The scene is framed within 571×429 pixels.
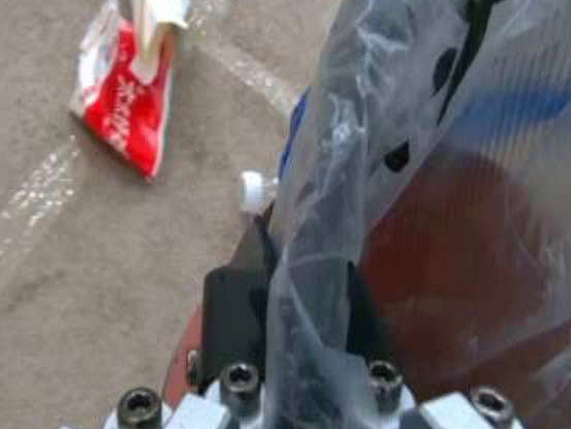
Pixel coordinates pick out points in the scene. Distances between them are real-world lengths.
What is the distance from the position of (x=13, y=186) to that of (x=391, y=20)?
0.443m

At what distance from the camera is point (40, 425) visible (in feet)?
1.228

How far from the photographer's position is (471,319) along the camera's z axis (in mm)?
211

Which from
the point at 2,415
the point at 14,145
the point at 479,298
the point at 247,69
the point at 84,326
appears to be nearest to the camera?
the point at 479,298

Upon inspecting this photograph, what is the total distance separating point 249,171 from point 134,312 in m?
0.192

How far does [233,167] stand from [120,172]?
127 mm

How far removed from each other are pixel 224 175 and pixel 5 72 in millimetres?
248

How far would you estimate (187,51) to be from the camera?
63.0 cm

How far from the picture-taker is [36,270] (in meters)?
0.430

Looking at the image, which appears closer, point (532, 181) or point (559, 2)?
point (559, 2)

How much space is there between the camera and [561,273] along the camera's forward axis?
20.1 cm

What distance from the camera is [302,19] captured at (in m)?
0.746

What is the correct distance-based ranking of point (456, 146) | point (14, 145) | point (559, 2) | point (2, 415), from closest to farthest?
point (559, 2)
point (456, 146)
point (2, 415)
point (14, 145)

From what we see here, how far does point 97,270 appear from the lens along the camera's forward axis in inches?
17.79

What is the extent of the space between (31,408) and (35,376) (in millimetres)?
20

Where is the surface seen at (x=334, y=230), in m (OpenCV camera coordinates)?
(0.010, 0.003, 0.109)

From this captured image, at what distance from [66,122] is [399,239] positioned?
42.7 cm

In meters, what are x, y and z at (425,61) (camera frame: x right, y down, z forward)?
(0.034, -0.028, 0.130)

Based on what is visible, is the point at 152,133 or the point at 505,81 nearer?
the point at 505,81

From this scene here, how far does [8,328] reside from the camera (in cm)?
39.8

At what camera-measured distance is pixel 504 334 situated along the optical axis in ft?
0.690

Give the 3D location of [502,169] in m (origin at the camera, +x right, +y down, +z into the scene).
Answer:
(0.077, -0.012, 0.189)

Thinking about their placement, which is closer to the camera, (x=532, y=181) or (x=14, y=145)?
(x=532, y=181)
